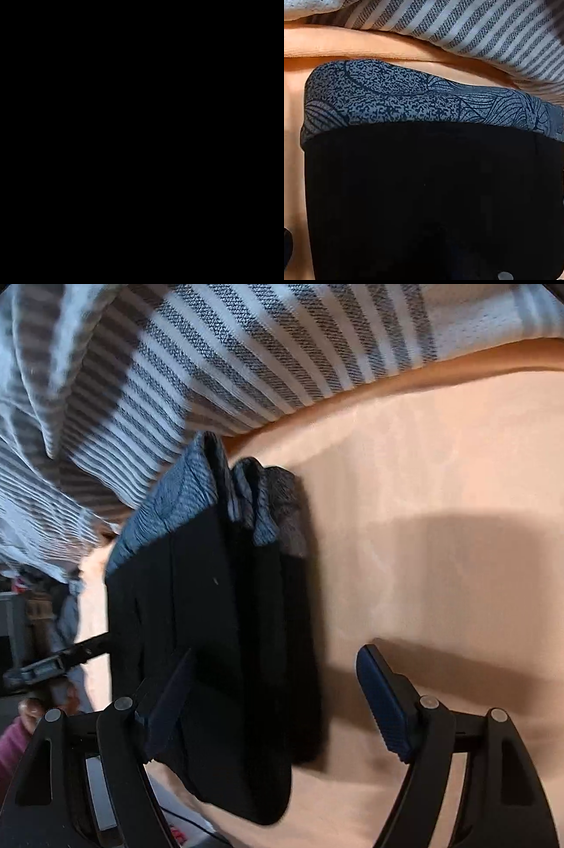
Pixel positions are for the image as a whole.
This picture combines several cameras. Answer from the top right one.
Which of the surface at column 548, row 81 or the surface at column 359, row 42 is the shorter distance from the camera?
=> The surface at column 359, row 42.
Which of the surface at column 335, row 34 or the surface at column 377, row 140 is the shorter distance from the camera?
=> The surface at column 377, row 140.
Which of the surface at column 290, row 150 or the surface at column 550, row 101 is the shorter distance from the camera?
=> The surface at column 290, row 150.
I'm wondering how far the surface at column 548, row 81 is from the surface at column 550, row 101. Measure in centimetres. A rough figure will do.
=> 9 cm.
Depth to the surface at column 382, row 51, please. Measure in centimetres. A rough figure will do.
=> 17 cm.
